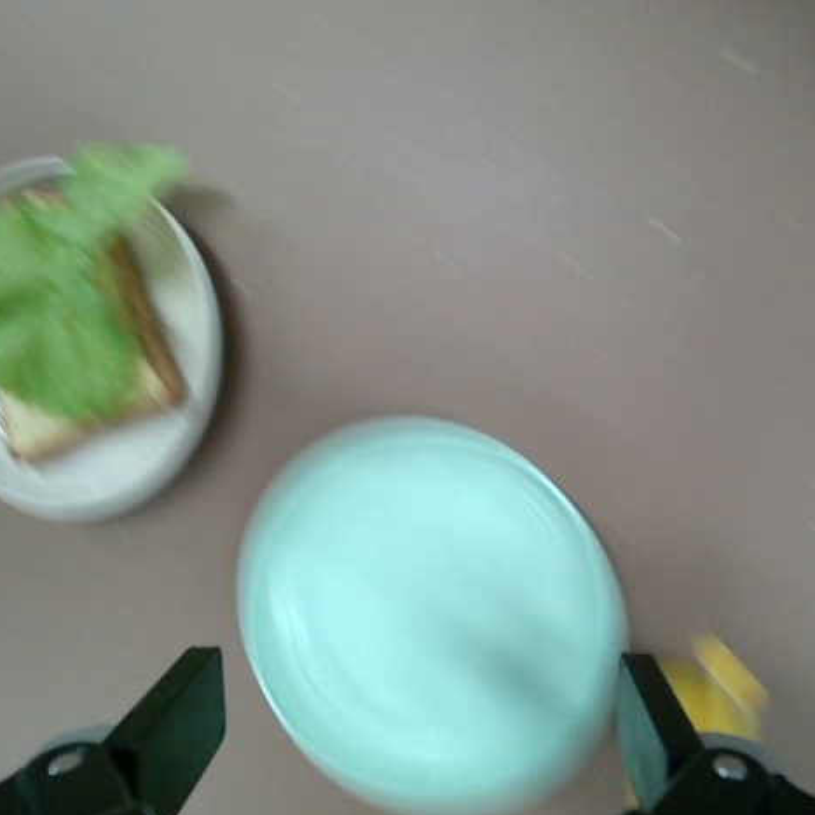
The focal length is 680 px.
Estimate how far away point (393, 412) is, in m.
0.373
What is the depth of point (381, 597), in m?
0.374
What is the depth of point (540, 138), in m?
0.351
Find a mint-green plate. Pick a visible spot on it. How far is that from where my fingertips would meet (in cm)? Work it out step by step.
Where the fingertips would meet: at (427, 667), depth ≈ 16.4 cm
Mint-green plate: at (435, 623), depth ≈ 36.9 cm
Ahead = object depth − fingertip depth = 36.9 − 16.4 = 20.5 cm
Right of the fingertips ≈ -0.9 cm
Down from the fingertips ≈ 5.1 cm
Straight-line distance = √(ahead² + right² + down²) = √(20.5² + (-0.9)² + 5.1²) = 21.1 cm
